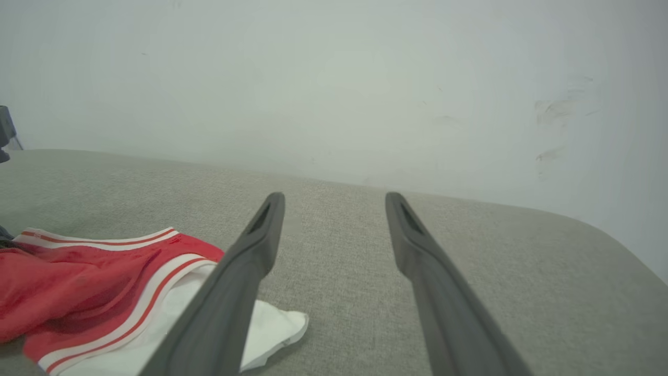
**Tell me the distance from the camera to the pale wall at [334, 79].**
I'd estimate 499 millimetres.

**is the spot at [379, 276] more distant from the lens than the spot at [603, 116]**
No.

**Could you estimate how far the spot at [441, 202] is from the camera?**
About 361 millimetres from the camera.

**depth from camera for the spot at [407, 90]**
I'd estimate 485 millimetres.

